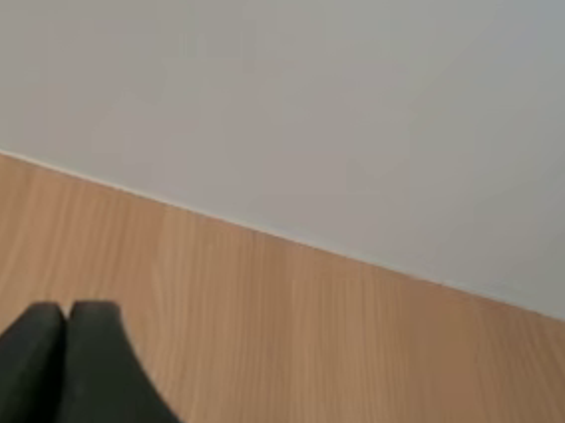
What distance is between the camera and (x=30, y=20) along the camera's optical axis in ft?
1.27

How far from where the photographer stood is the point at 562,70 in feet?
1.32

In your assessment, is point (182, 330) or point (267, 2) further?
point (182, 330)

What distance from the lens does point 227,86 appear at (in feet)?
1.36

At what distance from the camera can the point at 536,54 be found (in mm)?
397

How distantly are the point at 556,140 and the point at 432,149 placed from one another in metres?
0.06

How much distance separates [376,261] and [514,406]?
110 mm

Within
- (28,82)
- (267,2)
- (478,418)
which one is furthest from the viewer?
(478,418)

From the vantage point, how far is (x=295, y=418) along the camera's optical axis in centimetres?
40.8

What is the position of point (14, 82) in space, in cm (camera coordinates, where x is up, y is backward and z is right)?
(7.2, -41.5, -15.1)

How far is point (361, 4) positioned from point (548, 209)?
17.5 centimetres

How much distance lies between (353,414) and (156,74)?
0.21 metres

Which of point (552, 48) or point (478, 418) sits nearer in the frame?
point (552, 48)

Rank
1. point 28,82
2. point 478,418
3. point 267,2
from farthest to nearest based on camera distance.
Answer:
point 478,418, point 28,82, point 267,2

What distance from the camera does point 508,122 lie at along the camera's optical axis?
16.81 inches

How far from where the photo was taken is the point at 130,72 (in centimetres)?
40.9

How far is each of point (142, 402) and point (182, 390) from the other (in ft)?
1.04

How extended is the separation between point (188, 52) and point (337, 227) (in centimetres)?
15.1

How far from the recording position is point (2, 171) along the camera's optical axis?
44.2cm

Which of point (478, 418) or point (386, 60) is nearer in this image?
point (386, 60)

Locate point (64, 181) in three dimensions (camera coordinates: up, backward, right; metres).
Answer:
(0.018, -0.455, -0.132)

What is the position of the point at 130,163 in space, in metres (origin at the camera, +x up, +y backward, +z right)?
(0.028, -0.455, -0.091)

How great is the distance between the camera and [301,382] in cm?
42.5
